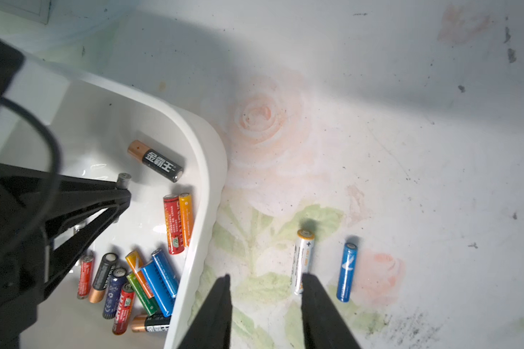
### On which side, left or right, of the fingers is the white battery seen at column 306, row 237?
Right, I think.

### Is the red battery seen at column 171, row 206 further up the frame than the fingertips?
Yes.

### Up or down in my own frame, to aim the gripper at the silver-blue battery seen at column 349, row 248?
Move the gripper down.

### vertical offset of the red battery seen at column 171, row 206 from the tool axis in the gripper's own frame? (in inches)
Shift 2.0 in down.

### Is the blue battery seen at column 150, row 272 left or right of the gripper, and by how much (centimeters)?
Close to 10.2 cm to the left.

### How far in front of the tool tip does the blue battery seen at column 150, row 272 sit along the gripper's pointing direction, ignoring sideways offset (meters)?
0.089 m ahead.

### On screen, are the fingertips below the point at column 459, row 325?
No.

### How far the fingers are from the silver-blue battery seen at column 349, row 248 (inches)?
Estimated at 4.7 in.

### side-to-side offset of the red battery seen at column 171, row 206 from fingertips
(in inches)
3.1 in to the left.

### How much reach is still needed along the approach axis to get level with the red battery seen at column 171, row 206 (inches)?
Approximately 4.1 in.

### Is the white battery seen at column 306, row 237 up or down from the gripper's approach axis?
You'd move down.

